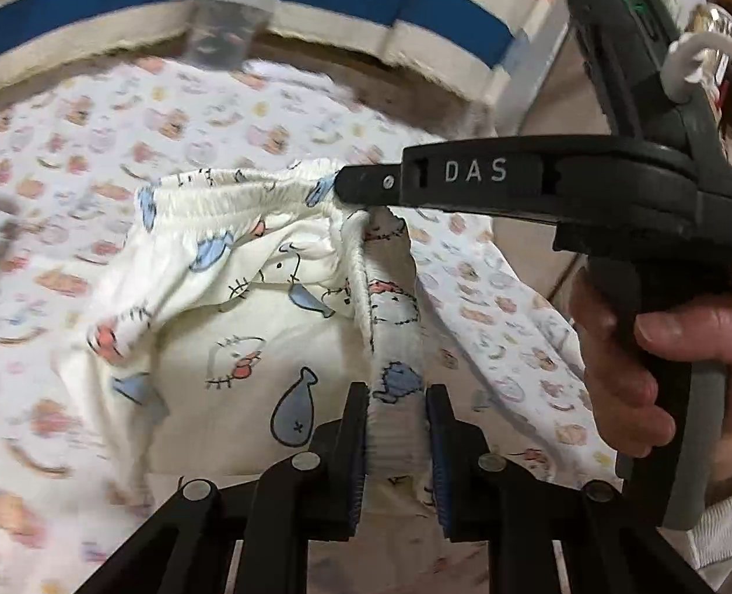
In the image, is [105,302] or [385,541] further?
[385,541]

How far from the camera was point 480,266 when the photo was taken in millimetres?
487

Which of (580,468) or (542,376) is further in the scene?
(542,376)

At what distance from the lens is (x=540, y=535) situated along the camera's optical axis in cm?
5.0

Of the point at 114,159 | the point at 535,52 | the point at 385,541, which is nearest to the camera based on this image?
the point at 385,541

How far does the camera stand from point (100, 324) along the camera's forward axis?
4.77 inches

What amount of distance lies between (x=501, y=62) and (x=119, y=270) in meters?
0.471

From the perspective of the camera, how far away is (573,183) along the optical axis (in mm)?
62

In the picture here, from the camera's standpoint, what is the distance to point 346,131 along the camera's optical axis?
43.3 cm

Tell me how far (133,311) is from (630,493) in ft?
0.706

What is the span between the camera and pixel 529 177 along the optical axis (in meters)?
0.069

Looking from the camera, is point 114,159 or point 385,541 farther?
point 114,159

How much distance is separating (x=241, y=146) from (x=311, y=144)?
0.088 metres

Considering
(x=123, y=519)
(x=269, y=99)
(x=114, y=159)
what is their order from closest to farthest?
(x=123, y=519)
(x=114, y=159)
(x=269, y=99)

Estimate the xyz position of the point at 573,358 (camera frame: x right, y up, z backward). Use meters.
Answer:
(0.240, -0.072, -0.362)

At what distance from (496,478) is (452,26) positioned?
1.442 ft

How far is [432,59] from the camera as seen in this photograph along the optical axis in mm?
343

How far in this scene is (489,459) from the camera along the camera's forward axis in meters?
0.076

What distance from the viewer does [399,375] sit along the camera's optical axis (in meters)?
0.119

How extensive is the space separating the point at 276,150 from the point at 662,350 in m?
0.431

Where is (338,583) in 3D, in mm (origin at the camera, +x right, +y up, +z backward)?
(-16, -132, -126)

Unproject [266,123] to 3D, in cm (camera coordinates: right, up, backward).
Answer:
(-12.4, 21.0, -38.9)

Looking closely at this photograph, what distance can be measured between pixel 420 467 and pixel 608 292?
80mm
